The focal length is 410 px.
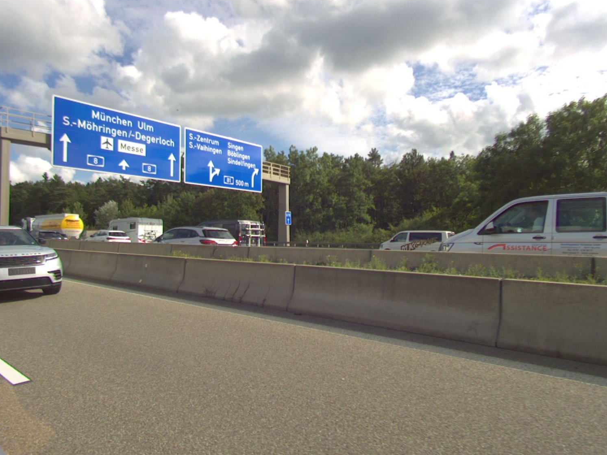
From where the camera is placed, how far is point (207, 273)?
9090 mm

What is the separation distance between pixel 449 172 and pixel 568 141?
103 ft

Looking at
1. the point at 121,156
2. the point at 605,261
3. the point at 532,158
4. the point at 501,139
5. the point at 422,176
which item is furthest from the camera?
the point at 422,176

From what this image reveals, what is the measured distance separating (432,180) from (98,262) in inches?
2224

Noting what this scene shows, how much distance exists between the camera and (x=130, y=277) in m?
11.1

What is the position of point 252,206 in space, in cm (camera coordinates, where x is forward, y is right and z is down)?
(5813, -743, -291)

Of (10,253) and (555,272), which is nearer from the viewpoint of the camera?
(555,272)

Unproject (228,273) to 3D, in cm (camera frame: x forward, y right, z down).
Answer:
(863, -161, 96)

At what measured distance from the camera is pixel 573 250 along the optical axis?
6.93 metres

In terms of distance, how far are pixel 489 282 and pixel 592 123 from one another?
110ft

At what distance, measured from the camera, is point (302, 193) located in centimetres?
4975

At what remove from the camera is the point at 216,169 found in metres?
33.7

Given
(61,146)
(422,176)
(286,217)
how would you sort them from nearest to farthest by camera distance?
(61,146) → (286,217) → (422,176)

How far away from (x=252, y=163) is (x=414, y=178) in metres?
34.1

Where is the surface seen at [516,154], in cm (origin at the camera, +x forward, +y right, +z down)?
(3549, 1824, -612)

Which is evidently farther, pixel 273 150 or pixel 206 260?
pixel 273 150

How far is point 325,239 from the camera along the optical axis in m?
42.2

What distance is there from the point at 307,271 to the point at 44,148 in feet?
79.8

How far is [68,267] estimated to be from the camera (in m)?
14.0

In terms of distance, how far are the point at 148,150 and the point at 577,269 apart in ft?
92.7

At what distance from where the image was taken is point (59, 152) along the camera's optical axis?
24304 millimetres

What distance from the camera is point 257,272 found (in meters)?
8.05

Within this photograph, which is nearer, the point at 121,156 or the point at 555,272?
the point at 555,272
